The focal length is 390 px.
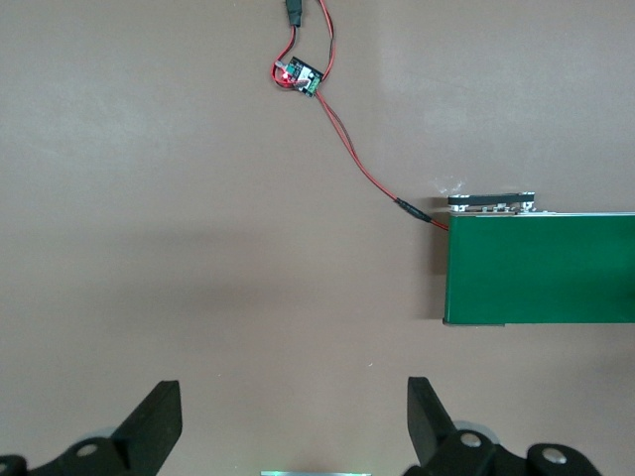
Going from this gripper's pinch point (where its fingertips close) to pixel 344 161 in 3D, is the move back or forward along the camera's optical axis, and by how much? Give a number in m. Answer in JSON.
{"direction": "forward", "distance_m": 0.389}

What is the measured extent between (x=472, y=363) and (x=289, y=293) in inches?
12.35

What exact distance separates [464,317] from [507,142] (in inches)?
9.96

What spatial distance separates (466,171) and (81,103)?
1.843 ft

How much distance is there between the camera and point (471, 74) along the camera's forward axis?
520mm

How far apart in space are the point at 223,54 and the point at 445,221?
0.39 m

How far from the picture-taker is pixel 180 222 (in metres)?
0.58

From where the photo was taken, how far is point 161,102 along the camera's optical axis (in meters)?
0.55

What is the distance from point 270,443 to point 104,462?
631 millimetres

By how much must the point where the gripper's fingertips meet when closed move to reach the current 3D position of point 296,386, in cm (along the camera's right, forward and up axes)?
(-3.0, 46.8, -17.5)

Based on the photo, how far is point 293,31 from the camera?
0.52m

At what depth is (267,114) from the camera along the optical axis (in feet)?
1.78

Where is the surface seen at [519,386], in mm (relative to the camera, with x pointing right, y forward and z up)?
(321, 615, -232)

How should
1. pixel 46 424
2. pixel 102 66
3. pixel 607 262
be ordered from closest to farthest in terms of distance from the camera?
pixel 607 262
pixel 102 66
pixel 46 424

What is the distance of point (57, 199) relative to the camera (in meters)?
0.58

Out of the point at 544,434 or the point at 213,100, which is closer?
the point at 213,100

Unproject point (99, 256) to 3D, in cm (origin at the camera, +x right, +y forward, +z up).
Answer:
(-34.6, 59.8, -2.2)

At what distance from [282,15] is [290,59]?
5.6cm

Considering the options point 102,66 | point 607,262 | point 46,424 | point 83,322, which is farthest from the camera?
point 46,424

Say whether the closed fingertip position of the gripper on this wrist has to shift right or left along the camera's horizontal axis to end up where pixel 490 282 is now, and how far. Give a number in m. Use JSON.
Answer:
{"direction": "right", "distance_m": 0.237}

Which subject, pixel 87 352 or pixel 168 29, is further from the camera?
pixel 87 352

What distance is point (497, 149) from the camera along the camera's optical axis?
54.0 cm

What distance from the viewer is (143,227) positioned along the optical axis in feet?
1.92

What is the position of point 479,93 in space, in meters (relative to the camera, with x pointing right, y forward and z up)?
(0.219, 0.525, 0.205)

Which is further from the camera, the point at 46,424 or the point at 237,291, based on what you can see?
the point at 46,424

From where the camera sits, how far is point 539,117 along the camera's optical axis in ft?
1.73

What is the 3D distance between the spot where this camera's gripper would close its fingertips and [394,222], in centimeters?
43.1
